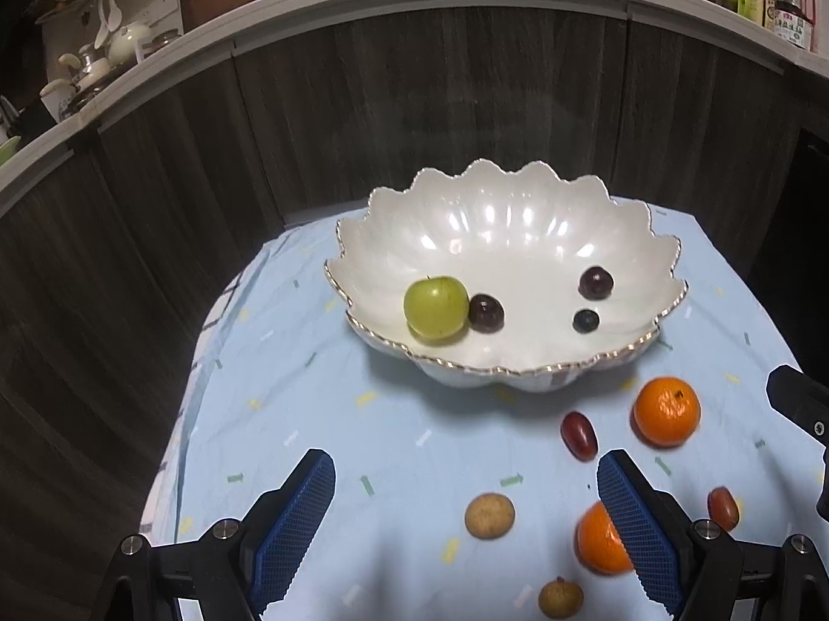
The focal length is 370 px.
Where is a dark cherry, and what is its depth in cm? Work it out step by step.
Location: (485, 317)
Edges: (486, 294), (486, 332)
Apparent span = 332 - 294 = 38 px
Actual span ~ 2.9 cm
Distance from the camera = focal length * actual span / apparent span = 370 * 2.9 / 38 = 28.2 cm
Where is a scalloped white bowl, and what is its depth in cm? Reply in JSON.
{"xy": [518, 237], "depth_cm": 36.6}
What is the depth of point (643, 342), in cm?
19.7
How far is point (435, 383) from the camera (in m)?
0.27
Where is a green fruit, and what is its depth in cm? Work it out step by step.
Location: (434, 303)
Edges: (404, 312), (468, 305)
Apparent span = sqrt((468 - 404)**2 + (312 - 305)**2) = 64 px
Actual span ~ 4.6 cm
Distance from the camera = focal length * actual span / apparent span = 370 * 4.6 / 64 = 26.6 cm
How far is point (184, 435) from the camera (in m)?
0.23
